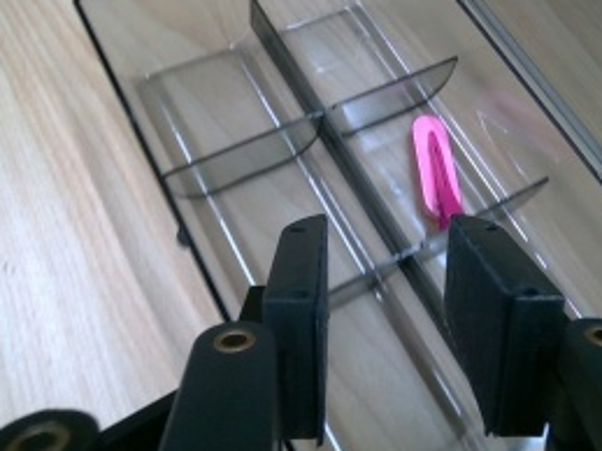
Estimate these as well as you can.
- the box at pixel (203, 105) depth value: 8.1 in
